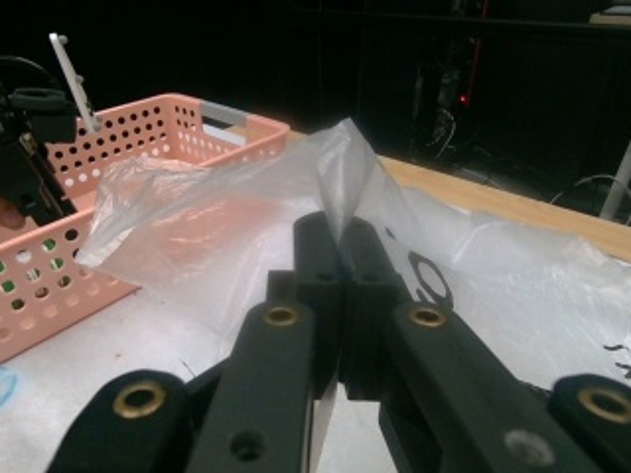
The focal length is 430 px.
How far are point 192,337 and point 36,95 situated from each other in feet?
0.70

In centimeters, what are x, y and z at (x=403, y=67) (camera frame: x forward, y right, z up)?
(151.8, 30.7, 59.3)

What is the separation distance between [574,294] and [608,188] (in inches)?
57.45

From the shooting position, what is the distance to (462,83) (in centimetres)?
186.1

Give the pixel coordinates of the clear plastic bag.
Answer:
[221,215]

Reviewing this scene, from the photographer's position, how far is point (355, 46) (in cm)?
131.2

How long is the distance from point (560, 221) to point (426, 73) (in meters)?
1.53

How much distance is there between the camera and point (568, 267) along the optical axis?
1.028 ft

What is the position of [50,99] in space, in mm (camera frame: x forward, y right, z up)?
(294, -189, 98)

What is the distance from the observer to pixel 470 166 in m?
1.89

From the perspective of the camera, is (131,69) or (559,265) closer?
(559,265)

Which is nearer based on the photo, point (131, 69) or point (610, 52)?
point (131, 69)

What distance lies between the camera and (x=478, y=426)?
50 mm

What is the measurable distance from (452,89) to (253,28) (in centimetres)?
91.0

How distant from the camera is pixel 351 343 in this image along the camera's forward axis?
0.266 feet

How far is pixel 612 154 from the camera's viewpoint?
1.46m

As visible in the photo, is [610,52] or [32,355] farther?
[610,52]

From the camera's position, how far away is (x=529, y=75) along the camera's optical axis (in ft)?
5.39
